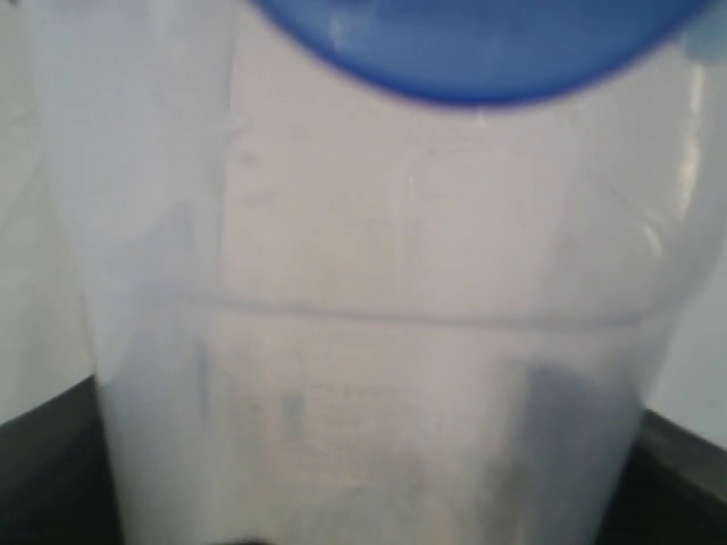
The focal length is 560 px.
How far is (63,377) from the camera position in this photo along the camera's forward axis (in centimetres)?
41.2

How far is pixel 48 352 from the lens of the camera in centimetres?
41.0

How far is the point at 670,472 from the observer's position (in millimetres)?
72

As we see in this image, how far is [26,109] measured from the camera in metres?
0.442

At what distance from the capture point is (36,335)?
16.06 inches

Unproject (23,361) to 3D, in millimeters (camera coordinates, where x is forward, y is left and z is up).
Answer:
(398, 238, -81)

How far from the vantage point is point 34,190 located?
432 mm

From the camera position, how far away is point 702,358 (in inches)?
7.64

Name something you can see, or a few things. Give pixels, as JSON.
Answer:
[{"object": "container", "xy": [375, 375]}, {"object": "lid", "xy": [477, 45]}]

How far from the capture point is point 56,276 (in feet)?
1.401

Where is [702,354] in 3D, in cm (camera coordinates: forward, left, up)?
(19.5, -11.7, -3.7)
